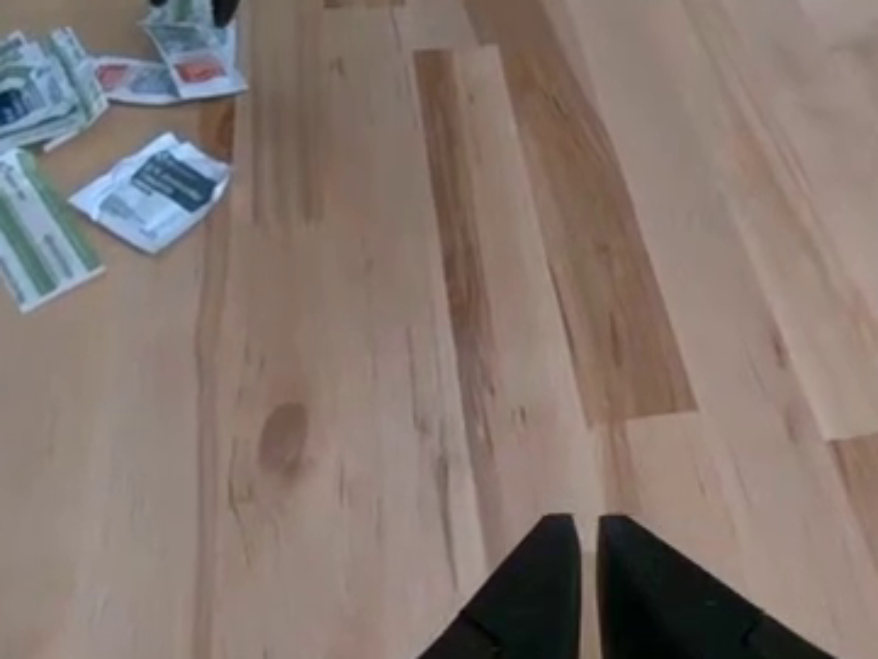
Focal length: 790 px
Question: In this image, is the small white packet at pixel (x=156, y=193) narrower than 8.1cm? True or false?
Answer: True

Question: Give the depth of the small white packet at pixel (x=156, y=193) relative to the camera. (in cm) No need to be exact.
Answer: Approx. 34cm

